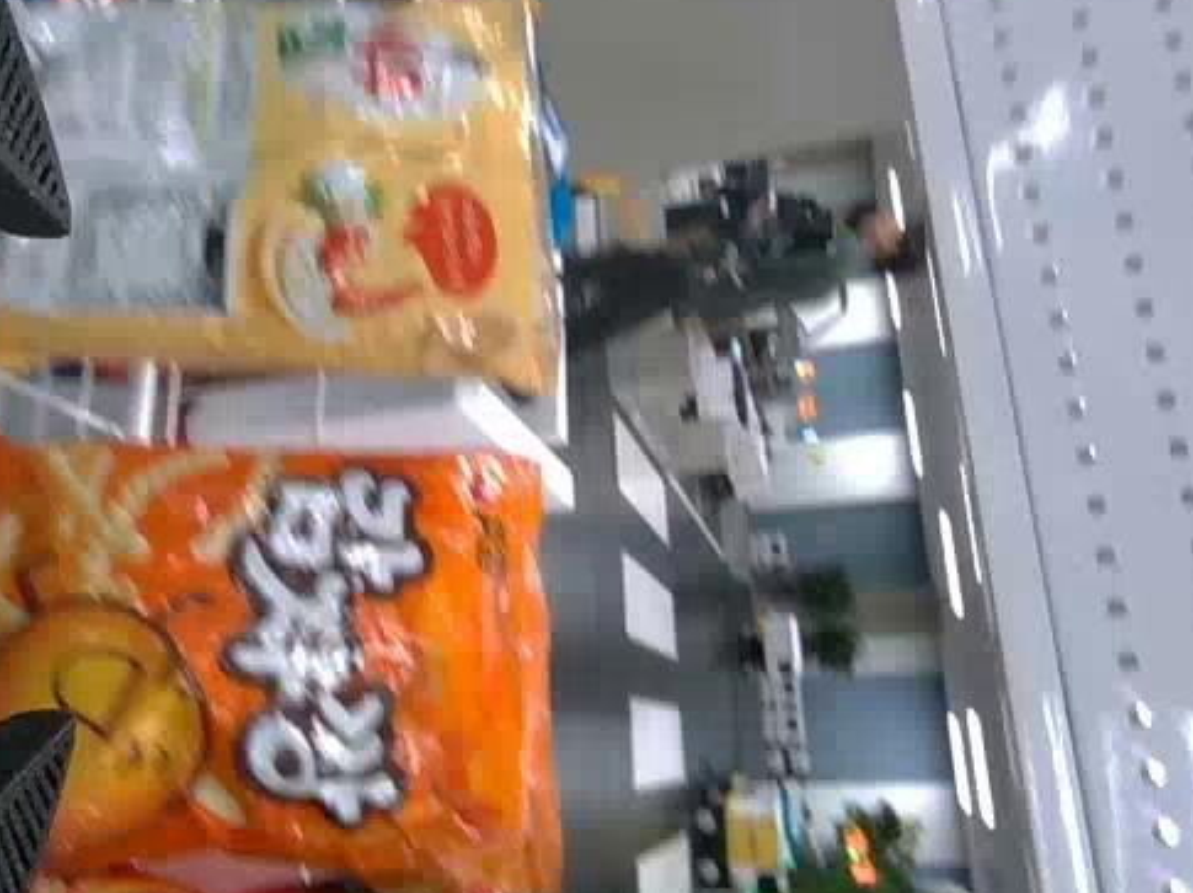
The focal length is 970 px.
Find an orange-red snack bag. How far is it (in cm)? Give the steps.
Pixel: (291, 645)
Edges: (208, 844), (240, 454)
Span in pixels = sqrt((240 - 208)^2 + (844 - 454)^2) = 391 px
Physical span ≈ 13.1 cm
Depth = focal length * physical span / span in pixels = 970 * 13.1 / 391 = 32.5 cm
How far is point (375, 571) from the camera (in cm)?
33.5
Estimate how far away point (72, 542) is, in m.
0.319
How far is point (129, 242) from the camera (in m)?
0.358
